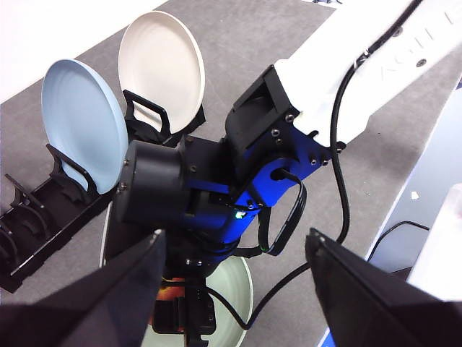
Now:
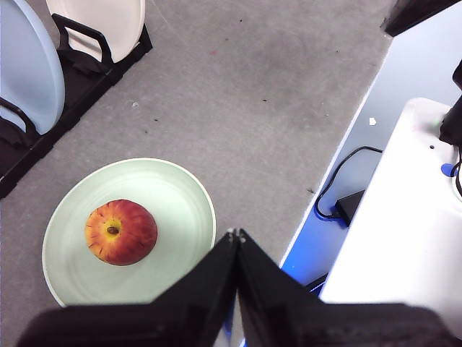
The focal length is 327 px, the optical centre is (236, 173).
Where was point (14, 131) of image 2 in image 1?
[77, 189]
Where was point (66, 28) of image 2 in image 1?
[133, 102]
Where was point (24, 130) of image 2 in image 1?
[86, 189]
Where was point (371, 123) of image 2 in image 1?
[413, 197]
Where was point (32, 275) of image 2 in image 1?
hidden
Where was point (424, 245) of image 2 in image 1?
out of view
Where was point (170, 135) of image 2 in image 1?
hidden
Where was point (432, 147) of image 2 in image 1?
out of view
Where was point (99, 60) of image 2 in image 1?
[159, 130]
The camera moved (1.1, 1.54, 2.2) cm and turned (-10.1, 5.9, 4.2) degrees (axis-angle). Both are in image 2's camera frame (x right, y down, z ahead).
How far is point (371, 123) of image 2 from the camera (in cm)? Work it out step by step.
Same point in image 1: (413, 197)
Lens distortion: small
Without the rotation = (413, 197) rotated by (10.1, -5.9, -4.2) degrees = (372, 128)
Shift in y = 128 - 123 = 5 px, too small to triangulate
Depth by eye ≈ 127.7 cm
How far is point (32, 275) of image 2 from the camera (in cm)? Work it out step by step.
Same point in image 1: hidden, so can't triangulate
Depth by eye ≈ 39.2 cm
